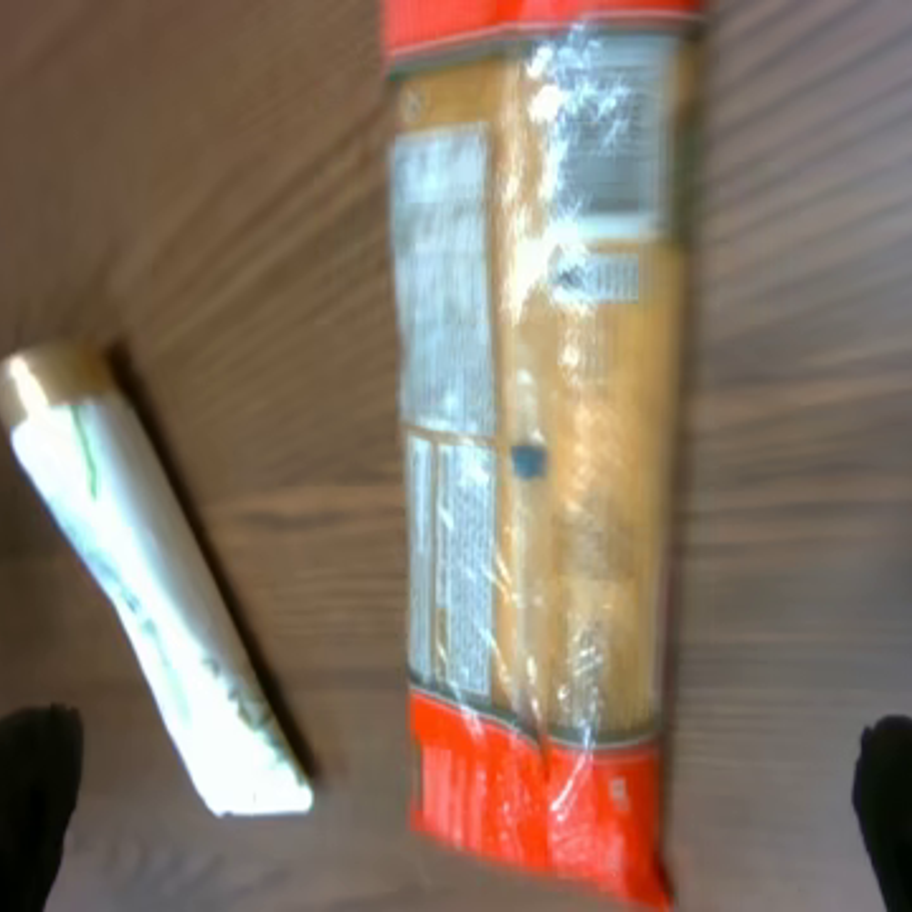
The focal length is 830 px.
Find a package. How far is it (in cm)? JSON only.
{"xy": [540, 84], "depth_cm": 19.3}
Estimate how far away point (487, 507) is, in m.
0.220
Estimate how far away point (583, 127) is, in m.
0.192
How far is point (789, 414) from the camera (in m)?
0.207
